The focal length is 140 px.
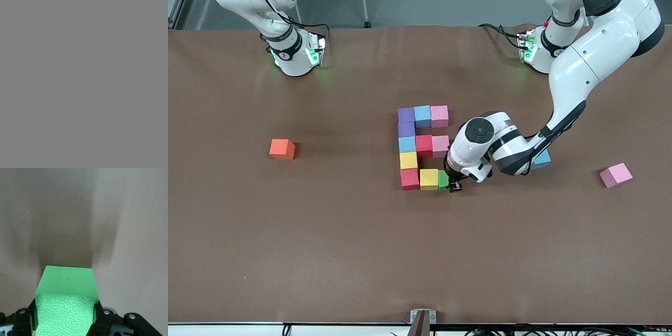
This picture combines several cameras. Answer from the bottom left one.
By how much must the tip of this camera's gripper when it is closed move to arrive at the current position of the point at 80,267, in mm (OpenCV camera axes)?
(16, -44, 17)

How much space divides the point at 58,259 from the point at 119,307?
11.5cm

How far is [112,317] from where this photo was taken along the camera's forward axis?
0.363 feet

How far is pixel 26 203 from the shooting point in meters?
0.152

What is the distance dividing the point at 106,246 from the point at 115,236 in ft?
0.051

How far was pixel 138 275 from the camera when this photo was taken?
0.616 ft

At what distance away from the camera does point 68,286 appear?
136 millimetres

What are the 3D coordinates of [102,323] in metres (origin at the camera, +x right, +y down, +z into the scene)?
(0.013, 0.050, 0.095)

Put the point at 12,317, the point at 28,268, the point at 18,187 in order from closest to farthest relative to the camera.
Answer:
the point at 12,317 < the point at 18,187 < the point at 28,268

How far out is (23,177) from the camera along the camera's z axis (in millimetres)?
144

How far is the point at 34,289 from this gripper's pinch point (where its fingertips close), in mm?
56

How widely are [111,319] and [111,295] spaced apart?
90 millimetres

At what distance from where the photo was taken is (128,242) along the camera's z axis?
0.568 feet

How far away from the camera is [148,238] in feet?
0.568

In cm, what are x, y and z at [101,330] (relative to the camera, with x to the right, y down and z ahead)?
(1.1, 5.0, 8.5)

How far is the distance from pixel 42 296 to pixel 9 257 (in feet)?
0.275

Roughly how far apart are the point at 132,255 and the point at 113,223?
4.9 cm

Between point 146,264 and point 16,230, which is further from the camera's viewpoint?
point 146,264

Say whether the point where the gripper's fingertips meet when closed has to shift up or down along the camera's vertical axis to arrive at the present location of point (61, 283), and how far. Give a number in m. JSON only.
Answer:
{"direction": "up", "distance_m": 0.031}

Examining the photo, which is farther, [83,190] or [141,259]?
[141,259]

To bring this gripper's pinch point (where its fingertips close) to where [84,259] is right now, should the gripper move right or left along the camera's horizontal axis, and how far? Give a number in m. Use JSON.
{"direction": "right", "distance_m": 0.021}

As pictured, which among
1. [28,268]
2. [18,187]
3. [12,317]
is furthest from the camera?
[28,268]

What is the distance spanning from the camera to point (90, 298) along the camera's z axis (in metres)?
0.125

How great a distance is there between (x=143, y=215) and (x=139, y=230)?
18mm

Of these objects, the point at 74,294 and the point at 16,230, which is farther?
the point at 16,230

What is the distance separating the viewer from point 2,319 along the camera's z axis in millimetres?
103

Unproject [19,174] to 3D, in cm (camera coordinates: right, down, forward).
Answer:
(-7.0, -8.4, 14.3)
